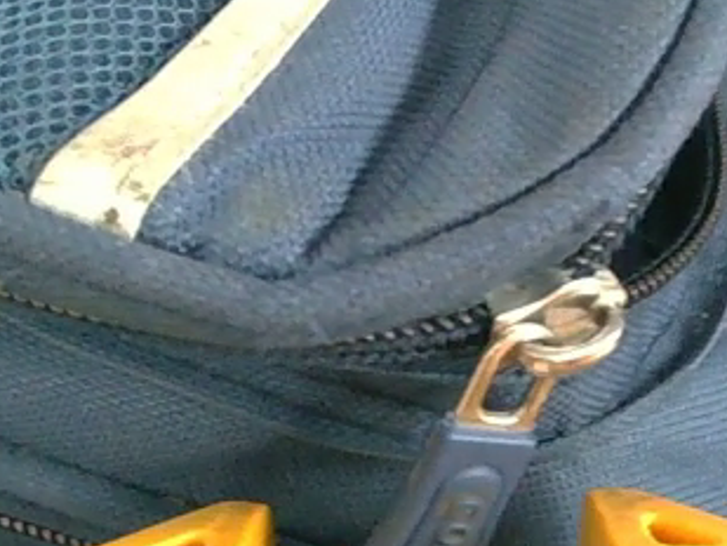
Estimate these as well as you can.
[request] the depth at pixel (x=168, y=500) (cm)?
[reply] About 9.7 cm.
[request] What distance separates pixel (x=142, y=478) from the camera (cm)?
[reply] About 9.5 cm.
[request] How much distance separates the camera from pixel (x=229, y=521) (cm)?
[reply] About 8.7 cm.
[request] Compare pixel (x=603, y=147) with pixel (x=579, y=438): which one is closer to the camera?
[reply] Pixel (x=603, y=147).
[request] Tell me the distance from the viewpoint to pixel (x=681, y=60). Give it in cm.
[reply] About 7.6 cm.
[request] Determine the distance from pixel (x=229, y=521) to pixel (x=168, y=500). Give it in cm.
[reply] About 1.2 cm.
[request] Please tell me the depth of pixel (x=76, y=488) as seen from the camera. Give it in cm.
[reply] About 9.6 cm.
